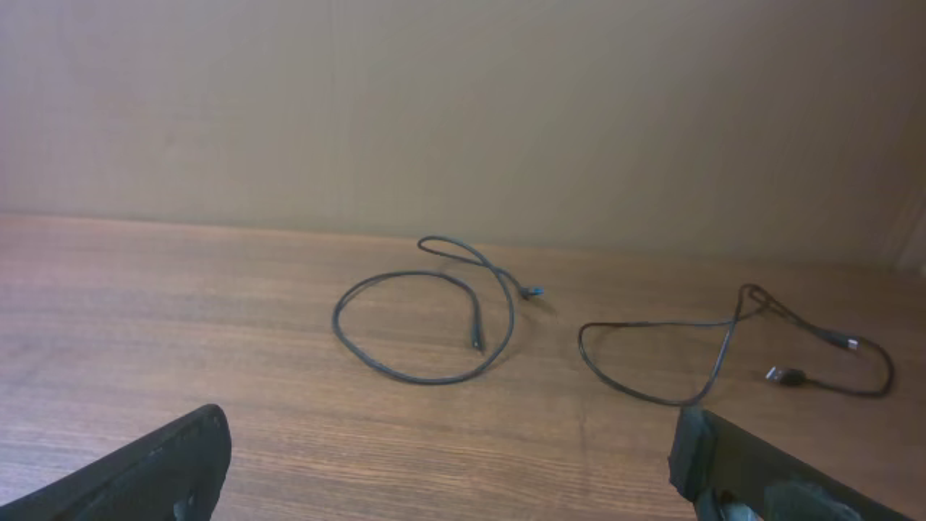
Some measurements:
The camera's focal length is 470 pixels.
Question: gripper has to go right for the small plug near (786, 377)?
(A) Yes
(B) No
Answer: (A) Yes

Question: What's the remaining forward stroke to the small plug near (786, 377)?
(A) 24 centimeters
(B) 12 centimeters
Answer: (A) 24 centimeters

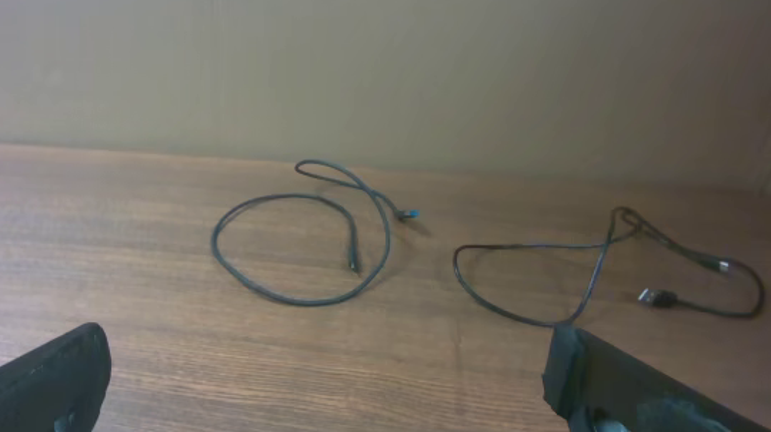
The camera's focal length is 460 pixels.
Question: gripper has to go right for the small plug near (656, 297)?
(A) No
(B) Yes
Answer: (B) Yes

Question: What's the remaining forward stroke to the small plug near (656, 297)?
(A) 25 centimeters
(B) 6 centimeters
(C) 12 centimeters
Answer: (A) 25 centimeters

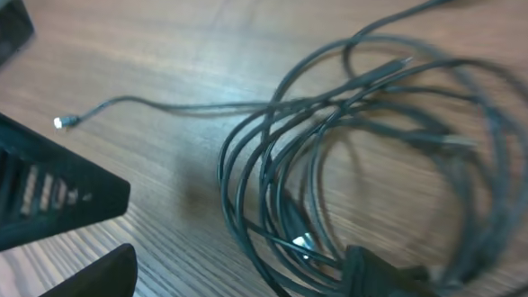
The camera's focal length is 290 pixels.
Question: gripper has to go right for the small plug near (64, 121)?
(A) No
(B) Yes
Answer: (A) No

Question: What's the remaining forward stroke to the small plug near (64, 121)?
(A) 24 centimeters
(B) 48 centimeters
Answer: (A) 24 centimeters

